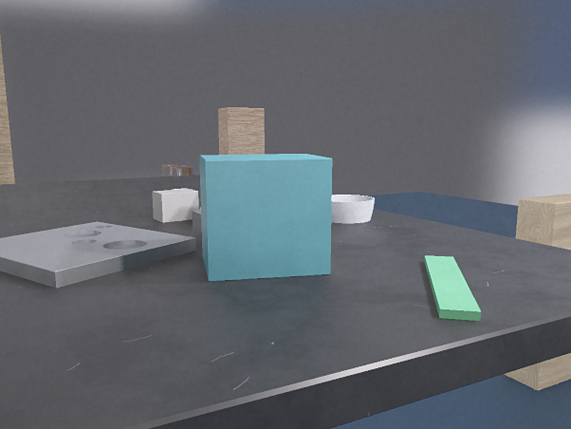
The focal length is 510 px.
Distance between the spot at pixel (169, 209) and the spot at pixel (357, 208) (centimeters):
25
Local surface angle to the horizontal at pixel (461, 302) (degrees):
0
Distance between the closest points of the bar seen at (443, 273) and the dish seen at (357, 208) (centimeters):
20
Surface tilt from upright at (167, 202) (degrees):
1
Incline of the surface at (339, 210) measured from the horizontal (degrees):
81
